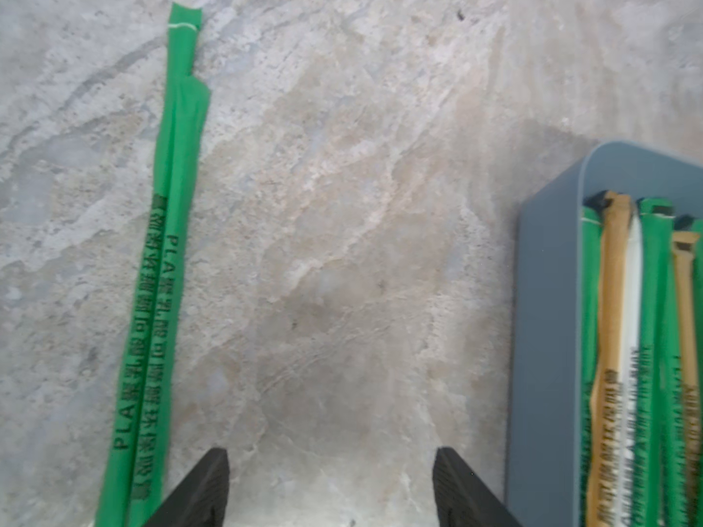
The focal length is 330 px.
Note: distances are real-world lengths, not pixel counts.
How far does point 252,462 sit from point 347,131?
0.14 meters

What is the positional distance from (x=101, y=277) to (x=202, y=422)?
6.6 cm

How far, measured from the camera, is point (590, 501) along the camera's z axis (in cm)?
14.2

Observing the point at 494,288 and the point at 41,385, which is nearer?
the point at 41,385

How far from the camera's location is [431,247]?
0.532 feet

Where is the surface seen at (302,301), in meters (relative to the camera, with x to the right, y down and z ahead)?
(-0.022, 0.016, 0.142)

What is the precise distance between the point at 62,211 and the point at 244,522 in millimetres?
133

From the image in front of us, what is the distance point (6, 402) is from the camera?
0.11 metres

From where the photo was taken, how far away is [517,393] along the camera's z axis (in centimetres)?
15.6

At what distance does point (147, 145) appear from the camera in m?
0.14

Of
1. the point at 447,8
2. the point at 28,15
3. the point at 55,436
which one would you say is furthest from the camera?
the point at 447,8

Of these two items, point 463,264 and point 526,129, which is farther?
point 526,129

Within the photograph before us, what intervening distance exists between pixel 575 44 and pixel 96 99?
26.3cm

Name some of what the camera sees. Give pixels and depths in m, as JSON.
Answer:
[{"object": "table", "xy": [329, 229], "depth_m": 0.150}, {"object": "loose green straw", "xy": [158, 278], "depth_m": 0.123}]

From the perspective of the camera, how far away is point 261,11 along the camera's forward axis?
0.16 m

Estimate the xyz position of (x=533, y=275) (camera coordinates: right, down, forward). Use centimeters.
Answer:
(8.5, 0.5, 15.9)

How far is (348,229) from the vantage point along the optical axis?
15.3 centimetres

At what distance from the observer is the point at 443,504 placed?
0.09 metres
